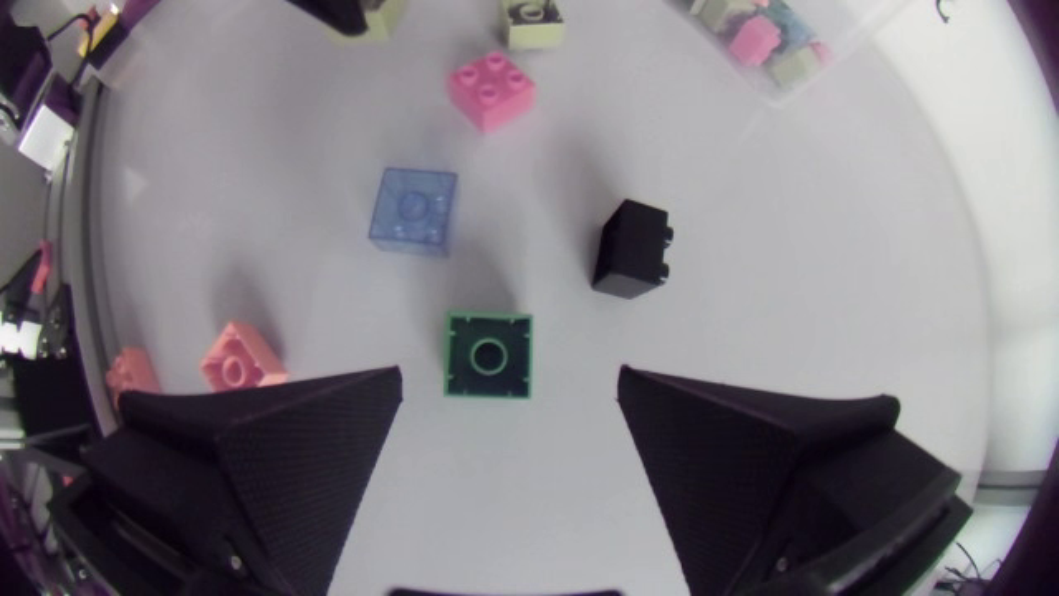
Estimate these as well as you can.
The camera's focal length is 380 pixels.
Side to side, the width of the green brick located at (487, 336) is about 0.03m.
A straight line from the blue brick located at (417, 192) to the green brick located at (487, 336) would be 0.06m long.
